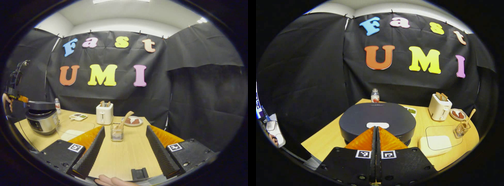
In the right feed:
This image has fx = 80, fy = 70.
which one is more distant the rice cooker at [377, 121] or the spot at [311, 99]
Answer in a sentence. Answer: When the rice cooker at [377, 121] and the spot at [311, 99] are compared by camera distance, the farther is the spot at [311, 99].
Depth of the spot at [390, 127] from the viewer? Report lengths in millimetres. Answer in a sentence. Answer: The range from the camera to the spot at [390, 127] is 175 mm.
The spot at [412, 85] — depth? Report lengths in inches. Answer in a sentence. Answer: The camera sees the spot at [412, 85] at a depth of 30.7 in.
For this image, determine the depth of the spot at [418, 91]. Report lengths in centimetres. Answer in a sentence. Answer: Along the camera's viewing axis, the spot at [418, 91] is 78.2 cm out.
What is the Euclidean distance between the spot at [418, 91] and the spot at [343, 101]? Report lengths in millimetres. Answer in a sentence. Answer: A string stretched from the spot at [418, 91] to the spot at [343, 101] would measure 854 mm.
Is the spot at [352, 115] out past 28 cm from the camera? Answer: No
